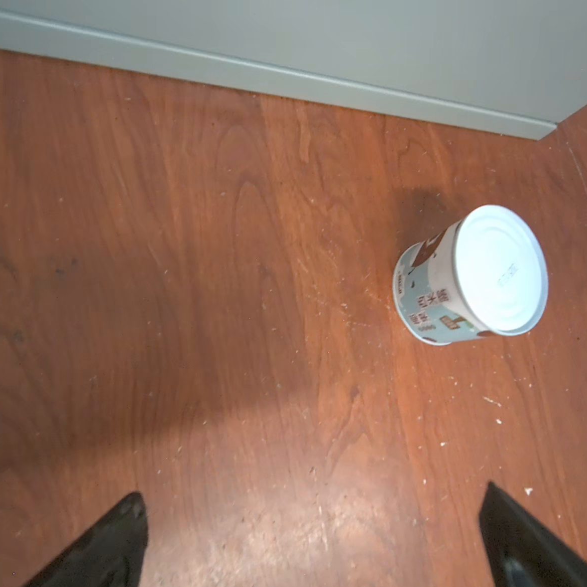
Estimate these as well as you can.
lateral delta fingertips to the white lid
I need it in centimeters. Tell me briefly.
11.5cm to the right, approximately.
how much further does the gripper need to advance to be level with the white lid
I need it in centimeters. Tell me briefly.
Around 13.5cm to go.
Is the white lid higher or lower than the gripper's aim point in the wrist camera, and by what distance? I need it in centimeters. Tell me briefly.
2.3cm up relative to the gripper axis.
